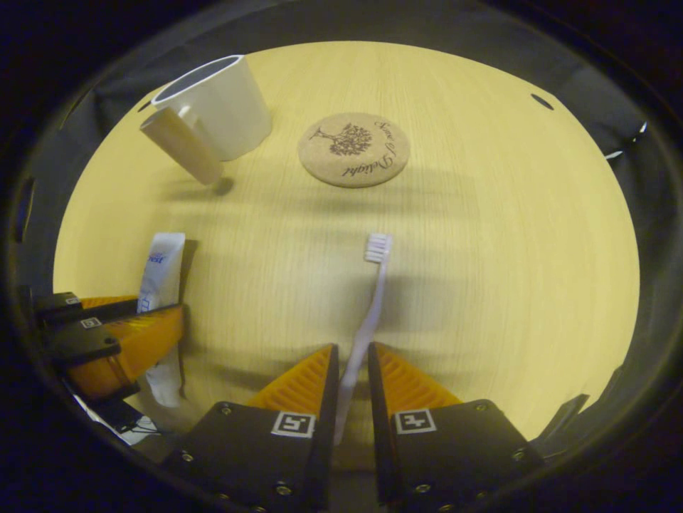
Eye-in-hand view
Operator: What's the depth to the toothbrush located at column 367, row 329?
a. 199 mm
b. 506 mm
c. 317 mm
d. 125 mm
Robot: d
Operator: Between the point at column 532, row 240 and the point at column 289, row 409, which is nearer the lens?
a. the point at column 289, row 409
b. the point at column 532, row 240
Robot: a
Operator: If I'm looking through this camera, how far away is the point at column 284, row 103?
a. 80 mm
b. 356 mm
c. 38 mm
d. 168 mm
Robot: d
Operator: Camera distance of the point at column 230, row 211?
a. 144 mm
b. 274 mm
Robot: a
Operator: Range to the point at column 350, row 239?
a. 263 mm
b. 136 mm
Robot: b
